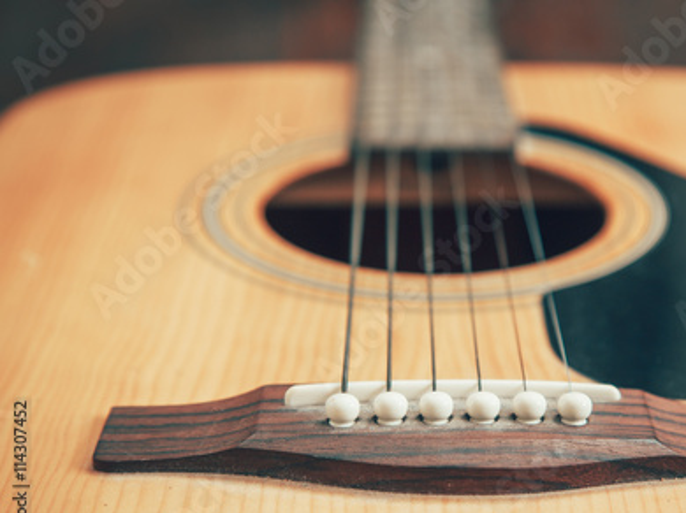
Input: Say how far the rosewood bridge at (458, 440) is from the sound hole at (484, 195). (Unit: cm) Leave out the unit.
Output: 13.6
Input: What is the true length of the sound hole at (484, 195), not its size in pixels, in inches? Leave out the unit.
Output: 4.0
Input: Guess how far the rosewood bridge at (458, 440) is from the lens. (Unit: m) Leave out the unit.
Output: 0.280
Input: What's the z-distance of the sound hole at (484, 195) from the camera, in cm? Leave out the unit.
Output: 40.2
